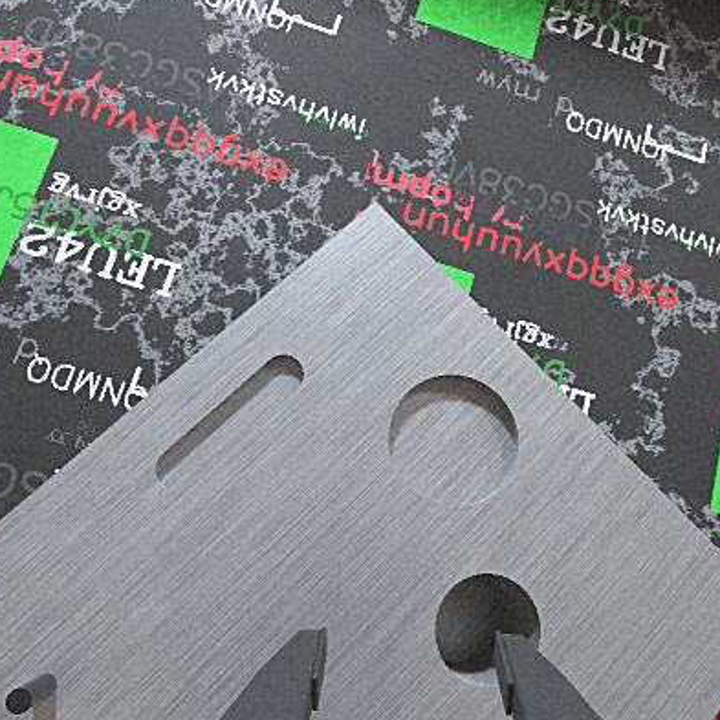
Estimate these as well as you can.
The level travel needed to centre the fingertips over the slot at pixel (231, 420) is 6.9 cm.
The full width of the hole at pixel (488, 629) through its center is 3.2 cm.
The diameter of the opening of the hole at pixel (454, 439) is 4.1 cm.
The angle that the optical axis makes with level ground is 75 deg.
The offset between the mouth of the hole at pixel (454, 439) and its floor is 0.5 cm.
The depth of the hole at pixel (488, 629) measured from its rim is 4.2 cm.
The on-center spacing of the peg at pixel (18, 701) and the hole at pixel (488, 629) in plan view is 12.2 cm.
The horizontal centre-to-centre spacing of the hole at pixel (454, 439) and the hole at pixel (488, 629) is 5.7 cm.
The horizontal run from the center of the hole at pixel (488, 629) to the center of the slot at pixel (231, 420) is 9.7 cm.
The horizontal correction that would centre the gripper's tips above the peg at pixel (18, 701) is 9.0 cm.
